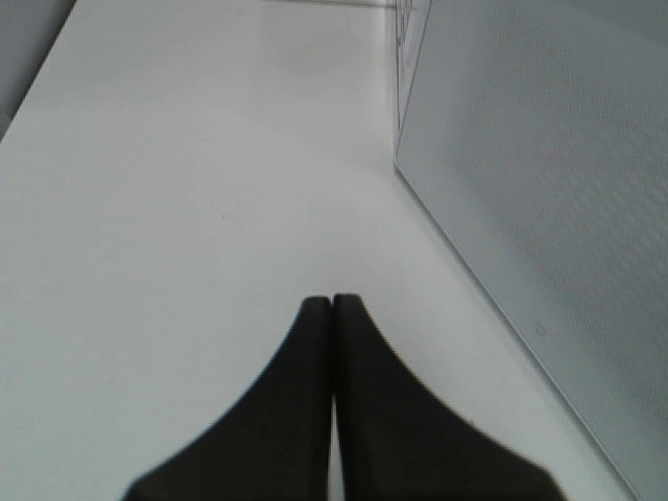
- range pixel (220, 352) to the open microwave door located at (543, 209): 9 in
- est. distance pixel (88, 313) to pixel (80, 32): 13 in
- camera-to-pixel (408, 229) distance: 16 in
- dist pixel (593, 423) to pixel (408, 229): 7 in
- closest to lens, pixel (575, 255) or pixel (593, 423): Pixel (575, 255)
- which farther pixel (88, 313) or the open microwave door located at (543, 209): Pixel (88, 313)
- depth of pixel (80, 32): 21 in
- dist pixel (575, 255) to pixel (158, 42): 17 in
